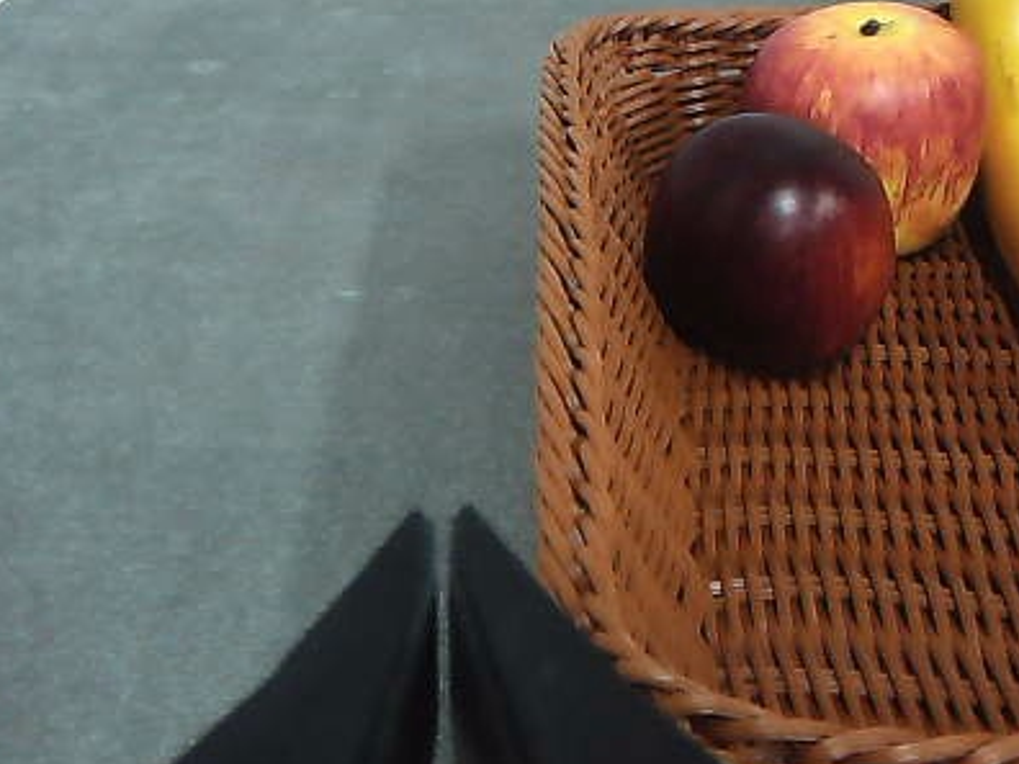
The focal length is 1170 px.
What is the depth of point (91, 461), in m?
0.310
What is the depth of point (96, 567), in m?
0.278
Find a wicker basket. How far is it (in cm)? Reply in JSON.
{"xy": [907, 585], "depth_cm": 25.4}
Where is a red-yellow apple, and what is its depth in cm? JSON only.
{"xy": [883, 75], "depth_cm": 32.0}
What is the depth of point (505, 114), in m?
0.479
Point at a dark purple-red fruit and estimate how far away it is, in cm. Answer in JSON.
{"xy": [770, 222], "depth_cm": 28.6}
